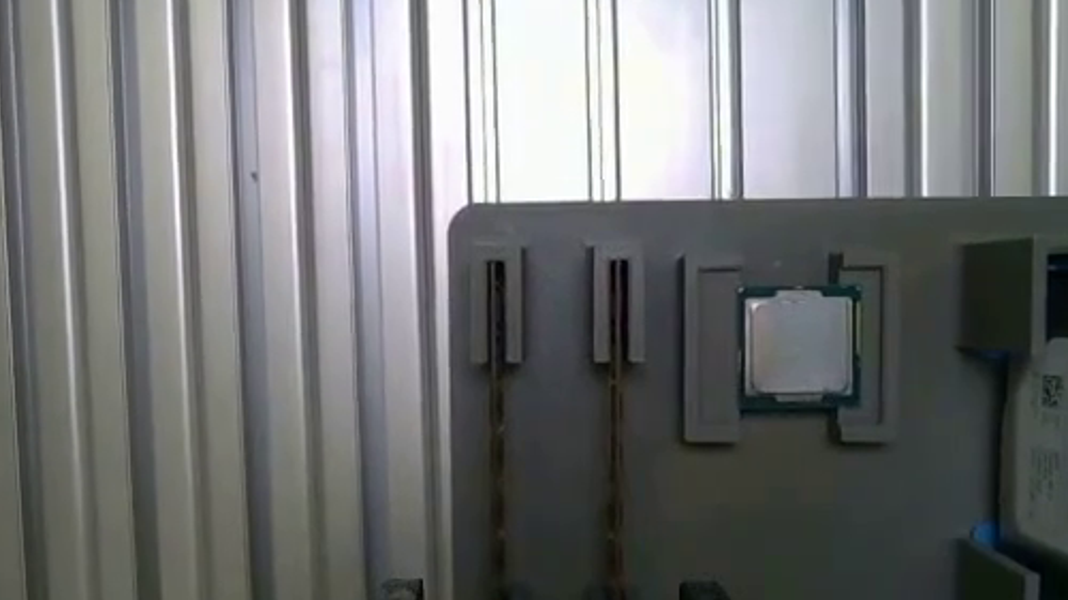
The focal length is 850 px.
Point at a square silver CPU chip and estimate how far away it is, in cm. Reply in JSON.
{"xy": [802, 364], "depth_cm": 25.3}
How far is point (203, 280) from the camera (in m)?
0.28
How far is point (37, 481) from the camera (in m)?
0.29
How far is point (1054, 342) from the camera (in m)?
0.23
